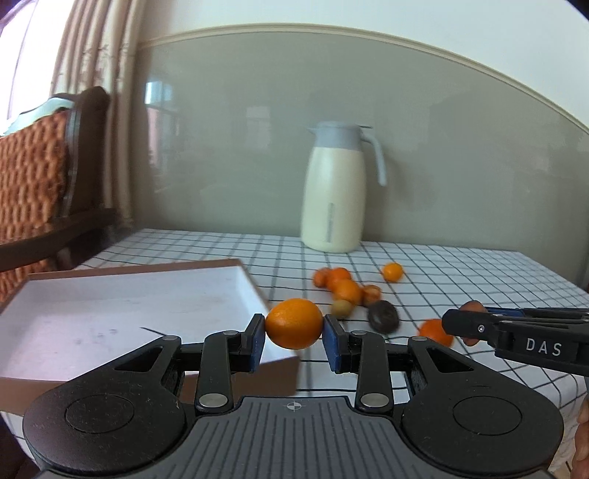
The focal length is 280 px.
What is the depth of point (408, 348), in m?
0.090
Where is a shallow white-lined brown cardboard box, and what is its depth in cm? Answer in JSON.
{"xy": [122, 313], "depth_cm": 28.9}
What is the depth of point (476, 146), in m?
0.612
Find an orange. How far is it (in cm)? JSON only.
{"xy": [294, 327], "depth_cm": 13.5}
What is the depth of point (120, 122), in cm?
56.5
